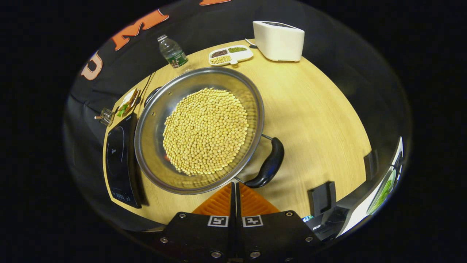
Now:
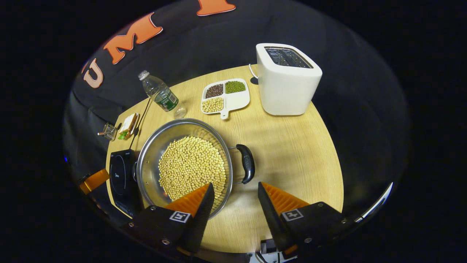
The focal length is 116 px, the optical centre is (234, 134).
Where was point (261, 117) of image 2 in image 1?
[266, 64]
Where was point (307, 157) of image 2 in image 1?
[315, 87]
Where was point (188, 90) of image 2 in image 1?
[192, 59]
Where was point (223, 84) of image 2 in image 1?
[226, 49]
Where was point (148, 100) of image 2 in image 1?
[149, 77]
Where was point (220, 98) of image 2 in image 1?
[227, 55]
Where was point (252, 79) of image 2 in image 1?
[251, 46]
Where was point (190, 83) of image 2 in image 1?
[193, 55]
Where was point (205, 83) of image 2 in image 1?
[208, 52]
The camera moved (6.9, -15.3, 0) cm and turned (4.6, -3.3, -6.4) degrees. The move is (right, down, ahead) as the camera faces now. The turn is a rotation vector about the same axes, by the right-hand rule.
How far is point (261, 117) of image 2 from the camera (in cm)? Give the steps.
Same point in image 1: (266, 64)
Lens distortion: too large to triangulate
Depth: about 29.6 cm
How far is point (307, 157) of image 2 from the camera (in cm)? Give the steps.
Same point in image 1: (315, 87)
Lens distortion: too large to triangulate
Depth: about 22.3 cm
